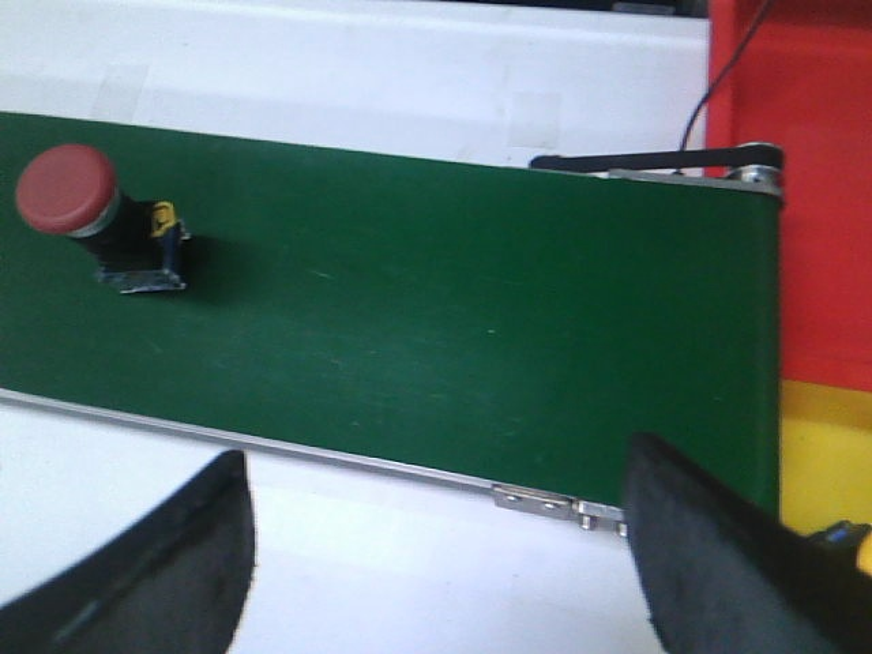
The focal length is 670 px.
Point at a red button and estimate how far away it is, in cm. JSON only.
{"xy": [64, 190], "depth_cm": 25.3}
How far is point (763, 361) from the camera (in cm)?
27.9
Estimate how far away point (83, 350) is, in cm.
31.4
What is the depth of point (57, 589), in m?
0.073
